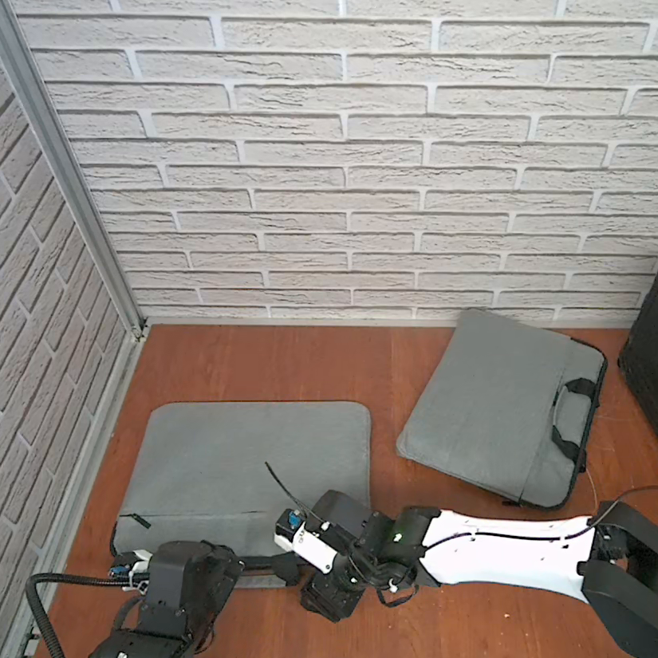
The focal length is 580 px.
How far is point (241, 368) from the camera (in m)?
1.161
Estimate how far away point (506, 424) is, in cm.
102.6
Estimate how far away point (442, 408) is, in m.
1.058
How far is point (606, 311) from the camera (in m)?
1.253
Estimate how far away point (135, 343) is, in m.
1.245
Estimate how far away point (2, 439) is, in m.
0.838
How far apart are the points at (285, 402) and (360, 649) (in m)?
0.470
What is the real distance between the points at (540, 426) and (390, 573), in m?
0.502
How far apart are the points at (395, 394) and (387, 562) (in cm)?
52.4
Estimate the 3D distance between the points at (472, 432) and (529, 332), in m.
0.300
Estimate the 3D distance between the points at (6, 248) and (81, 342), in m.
0.253
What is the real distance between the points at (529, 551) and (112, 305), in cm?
100.0
